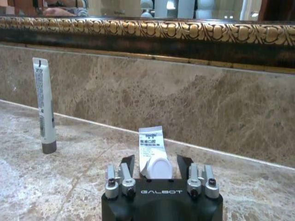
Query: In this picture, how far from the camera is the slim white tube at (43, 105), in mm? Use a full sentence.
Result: The slim white tube at (43, 105) sits 233 millimetres from the camera.
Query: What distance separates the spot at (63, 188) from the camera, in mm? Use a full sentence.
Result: The camera sees the spot at (63, 188) at a depth of 190 millimetres.
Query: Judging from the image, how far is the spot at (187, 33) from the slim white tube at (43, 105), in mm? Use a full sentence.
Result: Between the spot at (187, 33) and the slim white tube at (43, 105), the distance is 253 millimetres.
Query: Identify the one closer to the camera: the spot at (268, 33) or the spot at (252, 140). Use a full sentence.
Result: Of the spot at (268, 33) and the spot at (252, 140), the shallower in depth is the spot at (268, 33).
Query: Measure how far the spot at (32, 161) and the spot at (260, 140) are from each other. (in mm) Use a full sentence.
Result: Taking depth into account, the spot at (32, 161) and the spot at (260, 140) are 380 millimetres apart.
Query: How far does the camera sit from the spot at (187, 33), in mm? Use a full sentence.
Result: The spot at (187, 33) has a depth from the camera of 264 millimetres.
